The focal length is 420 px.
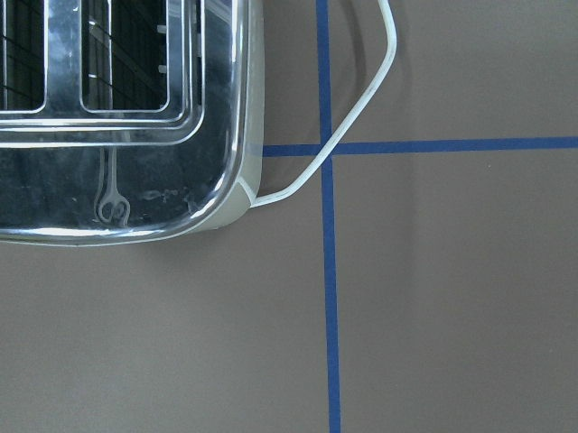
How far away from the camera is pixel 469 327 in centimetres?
36.2

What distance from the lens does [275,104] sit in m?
0.357

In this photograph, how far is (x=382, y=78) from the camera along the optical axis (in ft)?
1.140

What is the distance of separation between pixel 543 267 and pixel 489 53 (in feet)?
0.624

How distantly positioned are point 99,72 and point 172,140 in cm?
5.8

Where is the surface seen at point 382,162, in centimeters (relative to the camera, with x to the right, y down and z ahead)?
(8.0, -4.8, 35.9)

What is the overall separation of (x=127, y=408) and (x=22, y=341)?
107 mm

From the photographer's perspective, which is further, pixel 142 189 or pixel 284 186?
pixel 284 186

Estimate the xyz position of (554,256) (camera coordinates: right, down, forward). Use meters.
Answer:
(0.229, 0.033, 0.362)

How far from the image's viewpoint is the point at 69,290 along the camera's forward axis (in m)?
0.357

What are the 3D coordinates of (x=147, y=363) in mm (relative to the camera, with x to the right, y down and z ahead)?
(-121, 124, 358)

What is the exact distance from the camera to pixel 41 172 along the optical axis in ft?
0.574

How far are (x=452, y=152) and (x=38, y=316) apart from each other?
0.380 meters

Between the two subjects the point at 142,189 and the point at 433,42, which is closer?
the point at 142,189

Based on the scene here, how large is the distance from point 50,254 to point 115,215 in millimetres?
225

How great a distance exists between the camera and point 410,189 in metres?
0.359

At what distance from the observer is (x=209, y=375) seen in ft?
1.179

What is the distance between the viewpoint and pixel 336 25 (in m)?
0.357

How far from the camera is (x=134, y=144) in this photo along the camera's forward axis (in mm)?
175

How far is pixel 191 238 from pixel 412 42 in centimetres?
25.2

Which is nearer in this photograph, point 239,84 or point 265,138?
point 239,84
